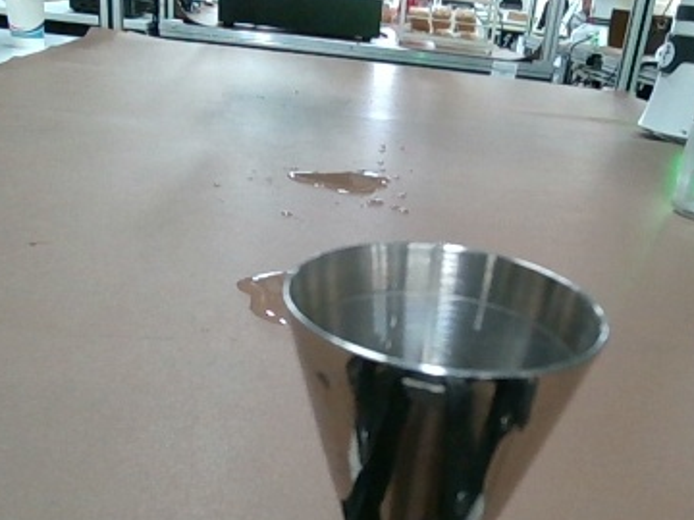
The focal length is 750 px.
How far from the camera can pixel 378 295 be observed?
0.129m

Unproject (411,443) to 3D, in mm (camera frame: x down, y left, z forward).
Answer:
(24, -9, 97)

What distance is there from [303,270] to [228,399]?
195 mm

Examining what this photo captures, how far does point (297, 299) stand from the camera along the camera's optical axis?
0.113 m

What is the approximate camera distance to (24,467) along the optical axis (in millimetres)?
252

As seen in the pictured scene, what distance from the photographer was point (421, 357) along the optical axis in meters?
0.127

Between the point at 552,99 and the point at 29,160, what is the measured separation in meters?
1.090

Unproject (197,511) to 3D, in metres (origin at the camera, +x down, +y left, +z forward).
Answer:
(0.080, 0.047, 0.235)

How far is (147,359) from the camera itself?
0.329 m

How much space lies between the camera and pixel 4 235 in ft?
1.512

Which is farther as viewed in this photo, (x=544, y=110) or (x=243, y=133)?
(x=544, y=110)

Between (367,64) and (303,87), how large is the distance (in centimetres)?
47.1

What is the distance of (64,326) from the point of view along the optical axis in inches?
13.91

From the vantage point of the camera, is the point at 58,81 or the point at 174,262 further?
the point at 58,81

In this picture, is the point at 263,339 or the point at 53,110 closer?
the point at 263,339

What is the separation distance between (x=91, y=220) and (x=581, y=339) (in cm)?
44.0

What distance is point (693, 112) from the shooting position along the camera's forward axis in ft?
3.540

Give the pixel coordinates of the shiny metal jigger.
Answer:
(442, 363)
